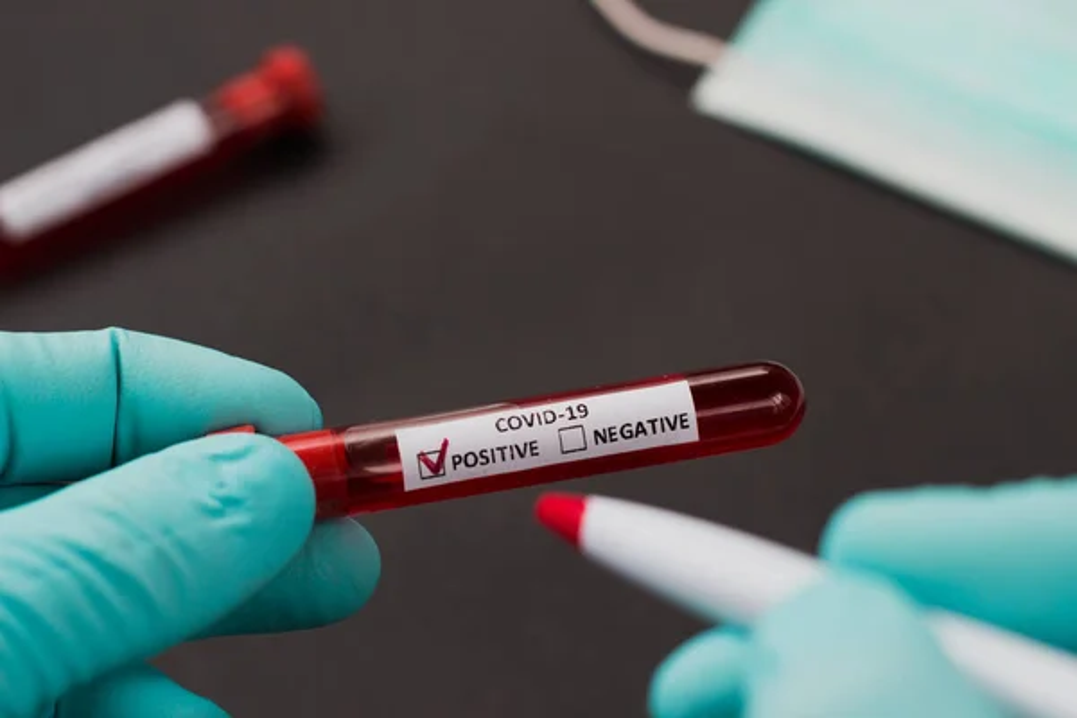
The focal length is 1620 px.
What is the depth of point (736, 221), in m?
0.315
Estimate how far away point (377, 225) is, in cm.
31.8
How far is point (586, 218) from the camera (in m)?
0.316
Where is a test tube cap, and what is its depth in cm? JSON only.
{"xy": [295, 83], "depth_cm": 32.6}
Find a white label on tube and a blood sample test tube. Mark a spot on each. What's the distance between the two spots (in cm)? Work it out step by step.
White label on tube: pixel (548, 435), depth ≈ 22.0 cm
Blood sample test tube: pixel (548, 438), depth ≈ 22.0 cm
Gap across the image ≈ 0.0 cm
Depth gap = 22.0 - 22.0 = 0.0 cm
Distance = sqrt(gap across the image^2 + depth gap^2) = sqrt(0.0^2 + 0.0^2) = 0.0 cm
